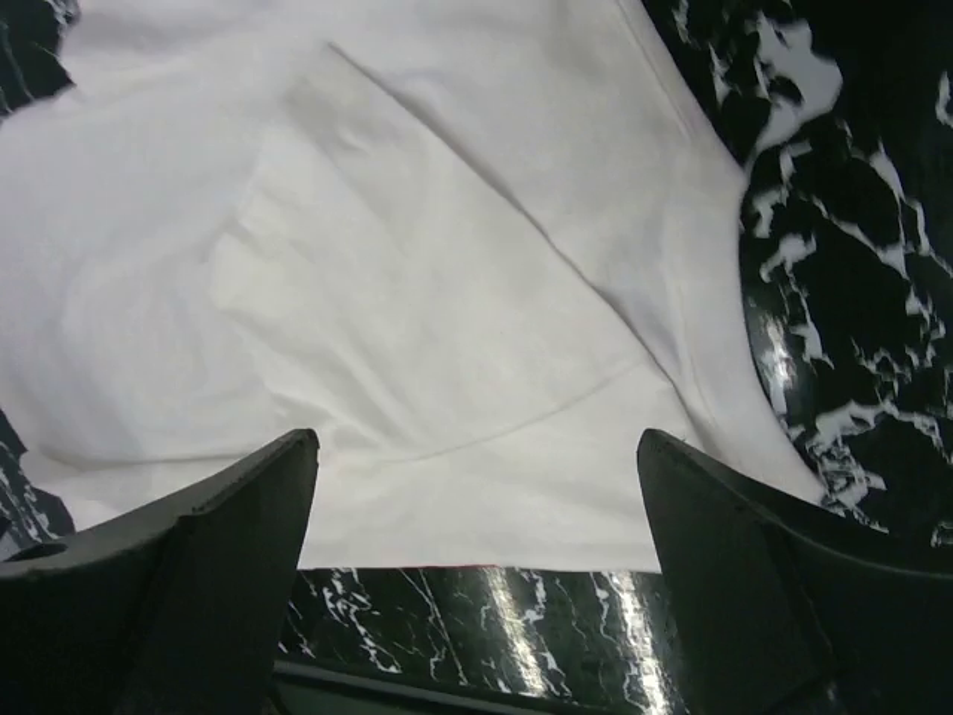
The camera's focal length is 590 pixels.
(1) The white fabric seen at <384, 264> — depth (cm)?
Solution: Looks like 30 centimeters.
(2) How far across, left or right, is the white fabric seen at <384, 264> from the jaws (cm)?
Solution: Just about 5 centimeters left.
